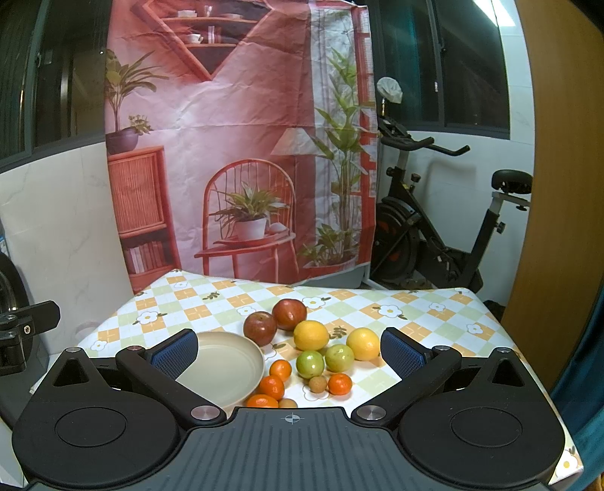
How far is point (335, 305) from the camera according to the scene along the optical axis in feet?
2.11

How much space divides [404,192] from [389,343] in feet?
4.75

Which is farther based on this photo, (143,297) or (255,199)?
(255,199)

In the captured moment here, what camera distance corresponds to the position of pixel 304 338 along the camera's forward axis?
0.47 m

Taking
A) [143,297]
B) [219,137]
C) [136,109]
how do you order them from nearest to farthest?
[143,297]
[136,109]
[219,137]

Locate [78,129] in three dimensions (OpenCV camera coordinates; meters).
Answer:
(-1.034, -0.658, 0.969)

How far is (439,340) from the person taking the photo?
0.48 metres

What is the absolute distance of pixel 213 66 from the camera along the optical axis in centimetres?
83.7

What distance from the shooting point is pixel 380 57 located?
1.64 metres

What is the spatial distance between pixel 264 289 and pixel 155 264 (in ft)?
1.70

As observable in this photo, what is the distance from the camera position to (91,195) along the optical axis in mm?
1022

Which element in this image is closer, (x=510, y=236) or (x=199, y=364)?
(x=199, y=364)

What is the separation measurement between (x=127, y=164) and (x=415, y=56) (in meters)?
1.96

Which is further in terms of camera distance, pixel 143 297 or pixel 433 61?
pixel 433 61

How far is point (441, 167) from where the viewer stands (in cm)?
140.3

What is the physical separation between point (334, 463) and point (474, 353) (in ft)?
1.75

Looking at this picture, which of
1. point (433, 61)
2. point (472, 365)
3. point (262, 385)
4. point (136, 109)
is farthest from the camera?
point (433, 61)

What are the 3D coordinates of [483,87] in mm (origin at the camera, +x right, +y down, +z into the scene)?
(1112, -1016, 1082)

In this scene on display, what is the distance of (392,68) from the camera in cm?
164.8

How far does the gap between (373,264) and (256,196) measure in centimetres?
88.8

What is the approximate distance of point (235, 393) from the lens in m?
0.39

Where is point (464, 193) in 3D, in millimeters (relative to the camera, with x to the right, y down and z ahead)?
(968, -388, 1304)

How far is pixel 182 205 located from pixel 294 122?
0.57 meters
